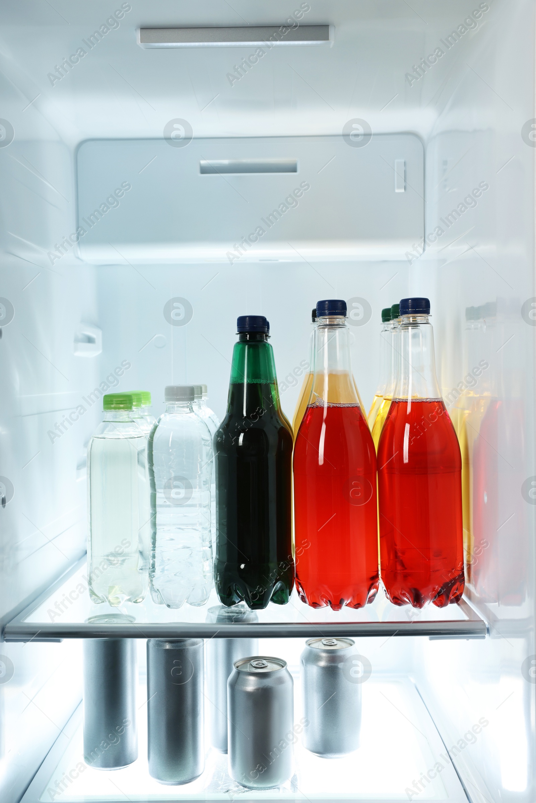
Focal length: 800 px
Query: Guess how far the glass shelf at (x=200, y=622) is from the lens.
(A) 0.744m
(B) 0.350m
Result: A
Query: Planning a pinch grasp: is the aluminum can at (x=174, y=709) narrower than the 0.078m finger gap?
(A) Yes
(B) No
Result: A
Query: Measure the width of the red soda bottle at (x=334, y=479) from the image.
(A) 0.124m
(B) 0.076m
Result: B
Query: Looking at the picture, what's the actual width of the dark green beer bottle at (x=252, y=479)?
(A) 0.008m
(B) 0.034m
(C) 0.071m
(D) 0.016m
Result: C
